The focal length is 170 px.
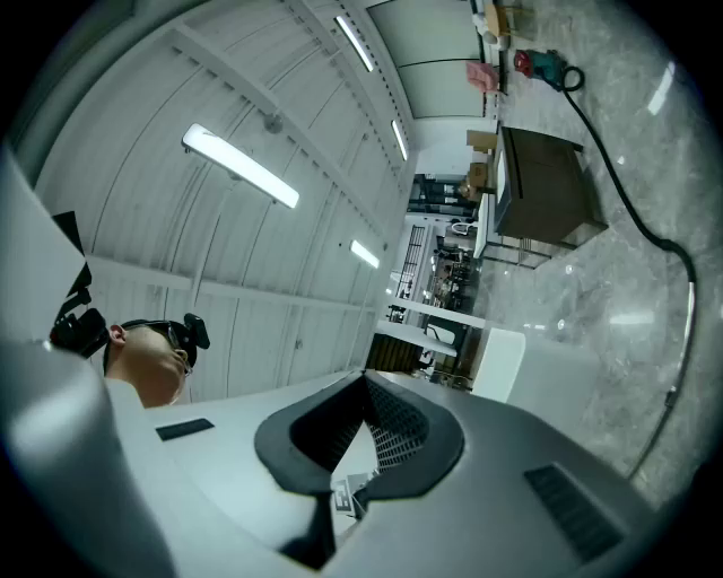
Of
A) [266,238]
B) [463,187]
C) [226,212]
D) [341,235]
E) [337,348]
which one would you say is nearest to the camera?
[226,212]

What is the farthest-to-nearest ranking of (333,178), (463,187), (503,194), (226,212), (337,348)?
(463,187) → (337,348) → (333,178) → (226,212) → (503,194)

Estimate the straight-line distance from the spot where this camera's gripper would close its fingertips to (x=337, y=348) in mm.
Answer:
3713

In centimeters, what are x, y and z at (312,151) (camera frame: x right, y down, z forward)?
(-63.7, -175.2, 179.9)

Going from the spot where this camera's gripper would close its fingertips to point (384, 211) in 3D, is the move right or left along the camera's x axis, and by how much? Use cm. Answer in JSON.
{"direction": "right", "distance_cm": 57.7}

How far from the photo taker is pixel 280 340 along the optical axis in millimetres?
2217

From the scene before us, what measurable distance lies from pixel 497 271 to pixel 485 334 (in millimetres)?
1358

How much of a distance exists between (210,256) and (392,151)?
14.817 ft

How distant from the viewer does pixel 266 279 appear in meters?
1.879

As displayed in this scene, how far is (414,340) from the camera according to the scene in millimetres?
4297

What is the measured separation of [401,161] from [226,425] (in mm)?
6417

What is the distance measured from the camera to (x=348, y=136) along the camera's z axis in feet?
7.782

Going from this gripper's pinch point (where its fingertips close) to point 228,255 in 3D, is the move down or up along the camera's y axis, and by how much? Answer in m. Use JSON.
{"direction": "up", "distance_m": 0.383}

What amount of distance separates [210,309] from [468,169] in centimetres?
791.5

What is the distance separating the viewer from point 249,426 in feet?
5.785

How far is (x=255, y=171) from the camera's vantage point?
1.128 meters

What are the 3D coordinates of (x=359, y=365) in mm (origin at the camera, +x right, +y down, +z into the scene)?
(-70, 2190, 4660)

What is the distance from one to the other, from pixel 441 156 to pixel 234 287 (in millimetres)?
7068

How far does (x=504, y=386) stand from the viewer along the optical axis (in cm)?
75.7

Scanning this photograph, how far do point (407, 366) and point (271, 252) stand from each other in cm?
519.4

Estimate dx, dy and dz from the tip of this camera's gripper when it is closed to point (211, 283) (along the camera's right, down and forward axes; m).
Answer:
(-1.278, -0.095, 1.081)

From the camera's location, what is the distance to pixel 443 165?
205.78 inches

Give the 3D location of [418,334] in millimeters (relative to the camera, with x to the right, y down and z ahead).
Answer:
(1557, 1273, 4528)

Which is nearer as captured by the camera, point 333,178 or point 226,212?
point 226,212

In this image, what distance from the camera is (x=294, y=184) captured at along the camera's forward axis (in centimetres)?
185.9

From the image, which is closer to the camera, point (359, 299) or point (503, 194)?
point (503, 194)

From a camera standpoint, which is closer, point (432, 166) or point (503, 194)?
point (503, 194)
